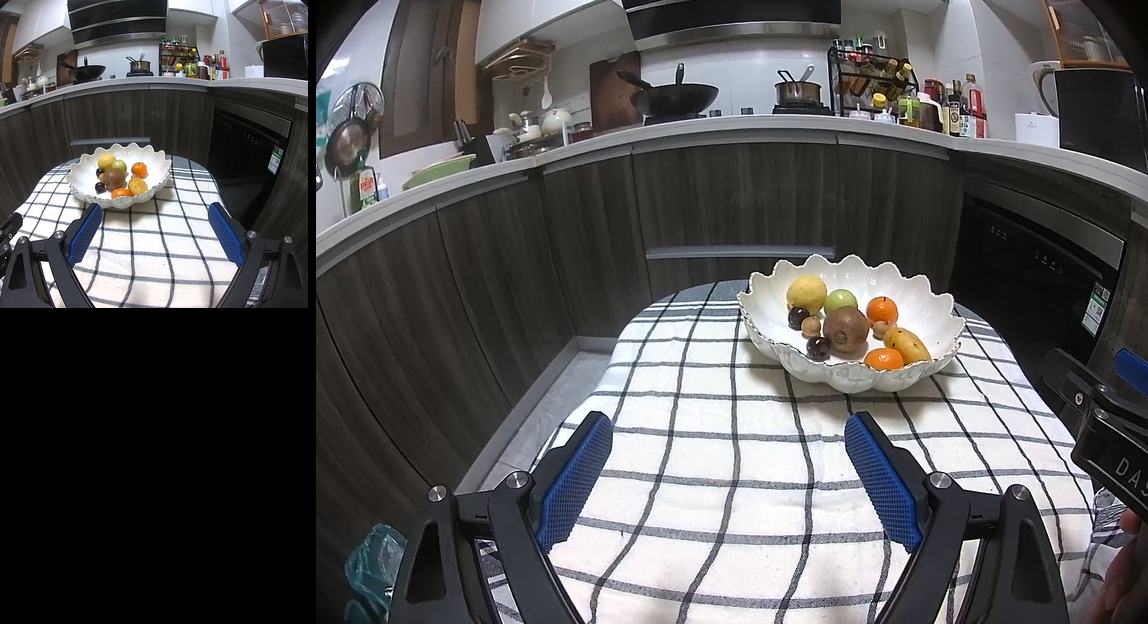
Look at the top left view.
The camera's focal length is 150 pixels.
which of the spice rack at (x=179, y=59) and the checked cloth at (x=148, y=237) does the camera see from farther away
spice rack
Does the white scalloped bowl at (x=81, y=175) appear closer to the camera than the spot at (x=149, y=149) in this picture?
Yes
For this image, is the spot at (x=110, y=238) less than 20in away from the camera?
Yes
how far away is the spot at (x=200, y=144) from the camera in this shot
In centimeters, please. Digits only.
96.6
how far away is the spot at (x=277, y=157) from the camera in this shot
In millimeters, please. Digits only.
326
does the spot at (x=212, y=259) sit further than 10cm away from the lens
Yes
